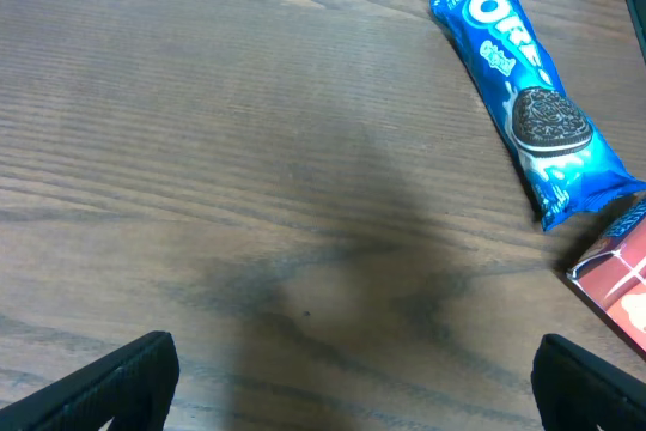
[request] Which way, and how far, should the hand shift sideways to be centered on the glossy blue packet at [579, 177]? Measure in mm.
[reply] 117 right
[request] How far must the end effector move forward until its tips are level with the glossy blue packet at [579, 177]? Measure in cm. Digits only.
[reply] 11.5
